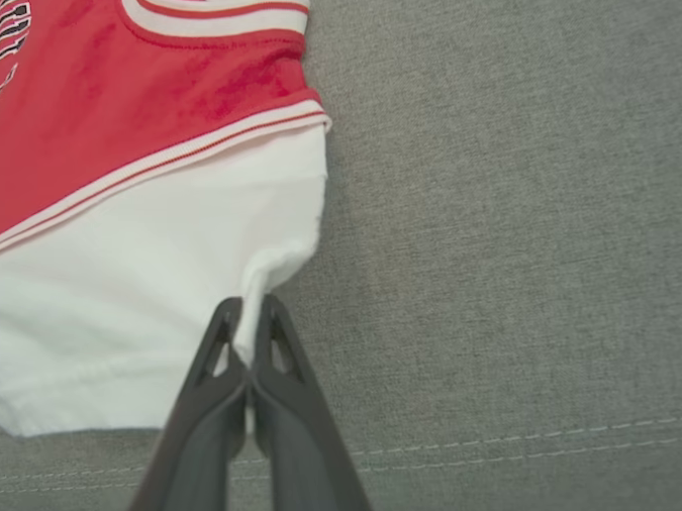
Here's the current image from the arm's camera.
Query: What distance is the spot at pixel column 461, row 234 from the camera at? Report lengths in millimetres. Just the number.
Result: 192
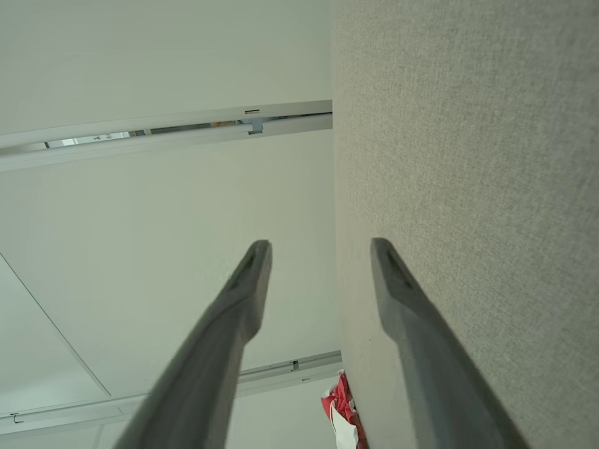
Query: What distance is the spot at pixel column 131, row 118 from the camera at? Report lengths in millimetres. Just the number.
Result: 698
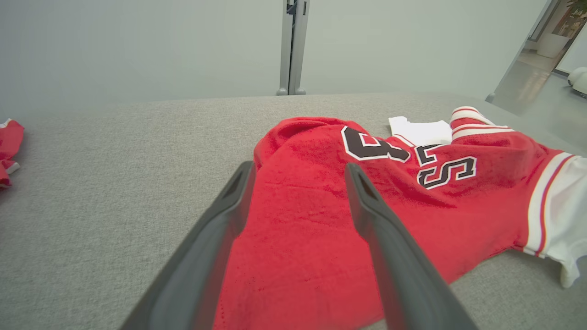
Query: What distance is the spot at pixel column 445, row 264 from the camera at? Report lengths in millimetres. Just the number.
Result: 179
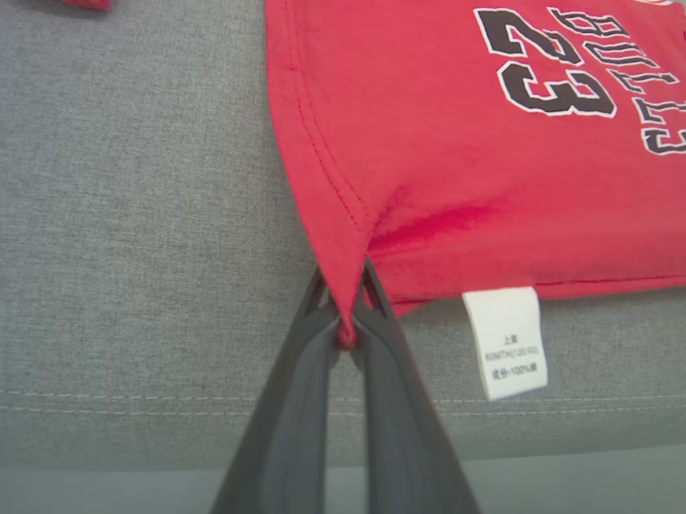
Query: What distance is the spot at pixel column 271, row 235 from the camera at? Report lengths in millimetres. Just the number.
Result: 158
